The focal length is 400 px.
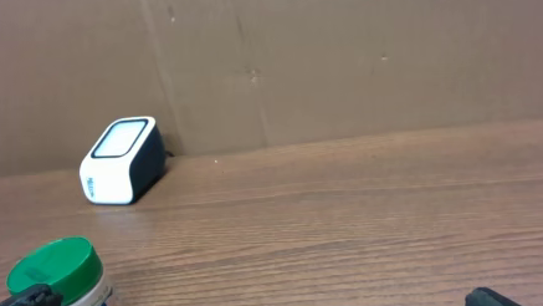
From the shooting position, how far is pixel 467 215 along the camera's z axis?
40.0 centimetres

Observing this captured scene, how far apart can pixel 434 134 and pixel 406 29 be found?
0.153 m

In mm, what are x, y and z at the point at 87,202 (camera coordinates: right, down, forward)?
(-277, 74, 605)

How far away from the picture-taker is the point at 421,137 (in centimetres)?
57.6

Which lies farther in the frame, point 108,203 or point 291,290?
point 108,203

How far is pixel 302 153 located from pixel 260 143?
0.089m

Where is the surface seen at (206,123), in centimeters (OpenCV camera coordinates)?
(-10.7, -4.8, 67.0)

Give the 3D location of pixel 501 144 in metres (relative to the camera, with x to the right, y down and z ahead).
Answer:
(0.294, -0.010, 0.512)

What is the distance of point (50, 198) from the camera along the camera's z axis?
648 mm

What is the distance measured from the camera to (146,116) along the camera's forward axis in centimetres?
68.9

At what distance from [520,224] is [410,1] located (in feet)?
1.029

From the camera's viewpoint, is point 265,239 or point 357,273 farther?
point 265,239

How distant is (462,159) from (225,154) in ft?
1.160

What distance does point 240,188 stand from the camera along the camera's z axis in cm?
54.9

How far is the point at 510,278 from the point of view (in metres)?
0.319

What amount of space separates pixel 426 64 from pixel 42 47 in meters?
0.610

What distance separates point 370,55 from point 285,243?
0.305 m

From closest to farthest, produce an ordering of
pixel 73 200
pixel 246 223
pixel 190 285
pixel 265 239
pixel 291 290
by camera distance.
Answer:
pixel 291 290 → pixel 190 285 → pixel 265 239 → pixel 246 223 → pixel 73 200

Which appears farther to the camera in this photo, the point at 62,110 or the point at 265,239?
the point at 62,110

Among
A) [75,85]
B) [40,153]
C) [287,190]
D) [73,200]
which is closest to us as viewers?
[287,190]

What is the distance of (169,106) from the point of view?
67.0cm

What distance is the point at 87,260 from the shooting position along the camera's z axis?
0.315 meters

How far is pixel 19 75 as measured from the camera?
70.4 centimetres
